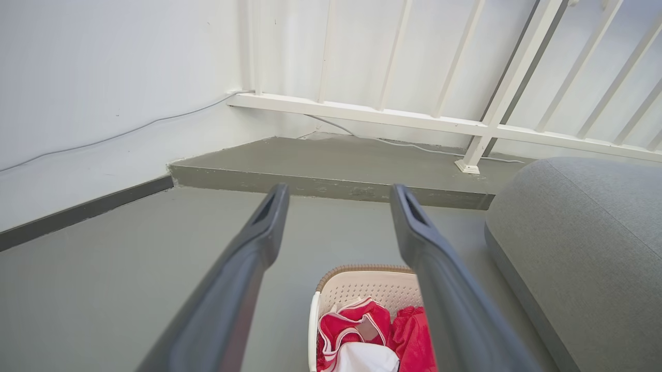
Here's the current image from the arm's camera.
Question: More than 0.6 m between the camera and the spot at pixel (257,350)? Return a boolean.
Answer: False

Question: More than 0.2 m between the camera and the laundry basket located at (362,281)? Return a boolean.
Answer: True

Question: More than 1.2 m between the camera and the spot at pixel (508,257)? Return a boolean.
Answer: False

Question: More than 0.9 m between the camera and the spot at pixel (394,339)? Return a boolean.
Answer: False

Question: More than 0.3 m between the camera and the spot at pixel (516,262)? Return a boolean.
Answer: True

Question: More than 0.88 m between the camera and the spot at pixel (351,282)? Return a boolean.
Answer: False

